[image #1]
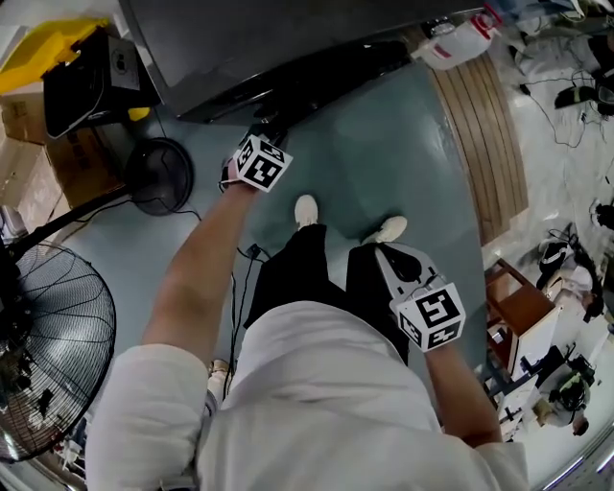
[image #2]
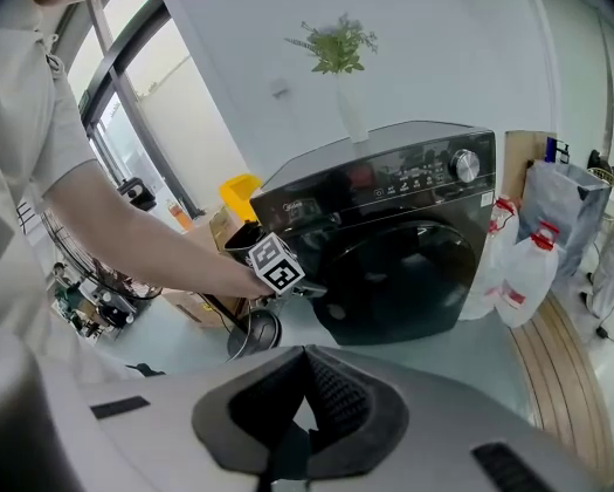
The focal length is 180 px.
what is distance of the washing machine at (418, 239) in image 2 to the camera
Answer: ~0.382 meters
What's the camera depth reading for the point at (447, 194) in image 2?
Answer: ~0.313 meters
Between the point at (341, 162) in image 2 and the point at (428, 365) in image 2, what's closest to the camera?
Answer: The point at (341, 162) in image 2
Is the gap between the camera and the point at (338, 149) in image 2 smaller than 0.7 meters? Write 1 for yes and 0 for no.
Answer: 1
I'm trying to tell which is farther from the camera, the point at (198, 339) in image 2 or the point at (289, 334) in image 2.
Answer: The point at (198, 339) in image 2
